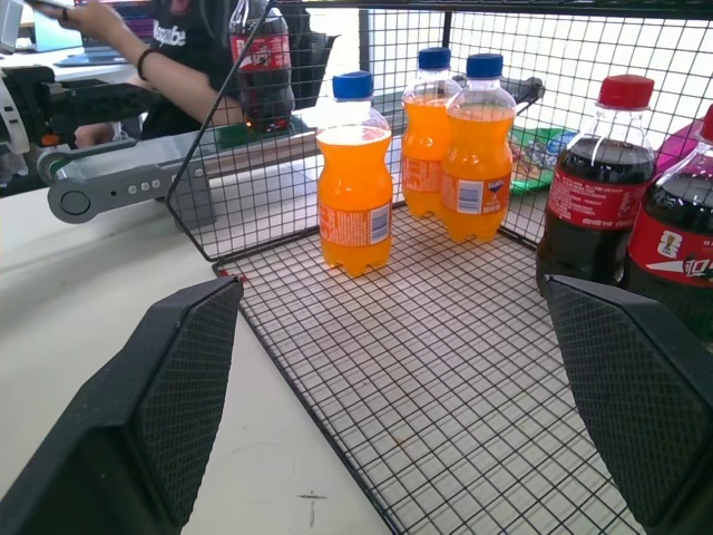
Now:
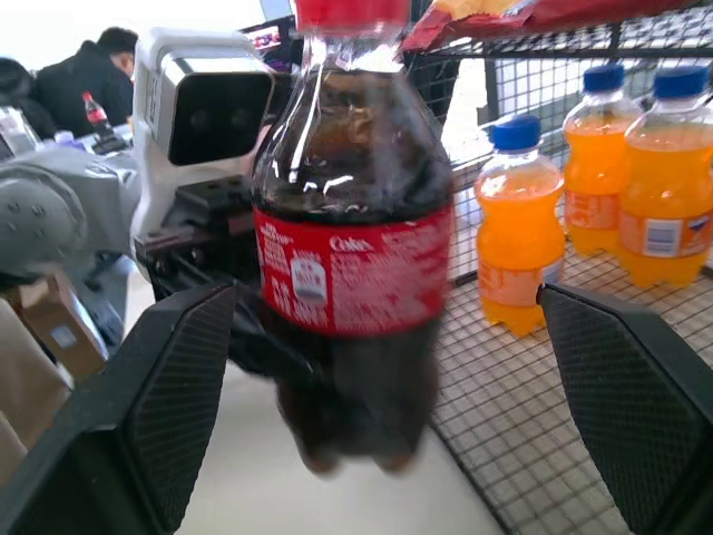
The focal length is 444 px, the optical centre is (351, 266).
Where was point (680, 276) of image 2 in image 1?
[483, 232]
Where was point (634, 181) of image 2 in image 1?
[452, 147]
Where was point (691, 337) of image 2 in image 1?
[484, 276]
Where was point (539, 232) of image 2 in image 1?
[369, 176]
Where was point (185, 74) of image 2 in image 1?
out of view
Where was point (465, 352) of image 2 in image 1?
[302, 288]
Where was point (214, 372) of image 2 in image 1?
on the gripper
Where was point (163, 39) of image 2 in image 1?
out of view
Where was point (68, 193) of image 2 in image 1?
out of view
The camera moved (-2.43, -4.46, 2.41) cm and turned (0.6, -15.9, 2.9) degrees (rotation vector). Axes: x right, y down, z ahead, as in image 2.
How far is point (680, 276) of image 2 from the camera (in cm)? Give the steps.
In image 1: (483, 232)
Lens distortion: small
Corrected for the turn = (483, 232) rotated by (-0.6, 15.9, -2.9) degrees = (631, 221)
Shift in y = 221 - 276 = -55 px
Pixels from centre = 221 - 266 = -45 px
Depth = (focal length × move down - pixels from centre × move ahead) / shift = (444 × (-4.46) - (-45) × 2.41) / (-55) = (-1980.24 - (-108.45)) / (-55) = -1871.79 / (-55) = 34.0 cm
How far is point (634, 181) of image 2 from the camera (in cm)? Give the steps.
In image 1: (452, 147)
Lens distortion: small
Corrected for the turn = (452, 147) rotated by (-0.6, 15.9, -2.9) degrees = (587, 130)
Shift in y = 130 - 181 = -51 px
Pixels from centre = 130 - 266 = -136 px
Depth = (focal length × move down - pixels from centre × move ahead) / shift = (444 × (-4.46) - (-136) × 2.41) / (-51) = (-1980.24 - (-327.76)) / (-51) = -1652.48 / (-51) = 32.4 cm
